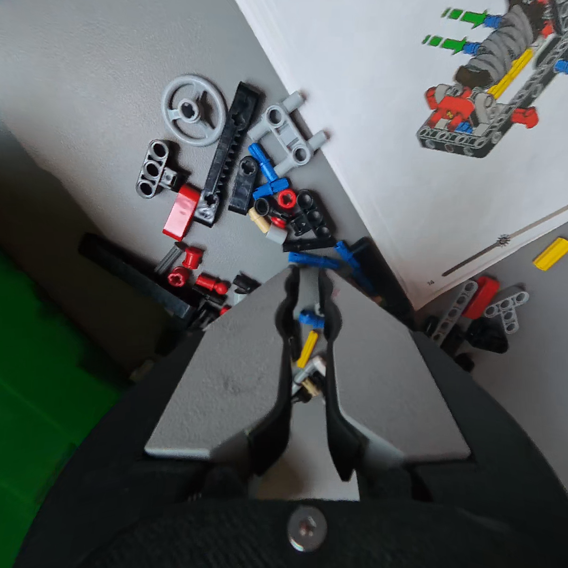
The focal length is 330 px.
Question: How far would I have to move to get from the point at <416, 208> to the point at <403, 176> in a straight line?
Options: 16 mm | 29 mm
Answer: 16 mm

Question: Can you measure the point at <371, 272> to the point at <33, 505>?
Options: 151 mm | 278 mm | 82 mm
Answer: 151 mm

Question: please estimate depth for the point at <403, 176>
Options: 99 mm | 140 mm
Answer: 140 mm

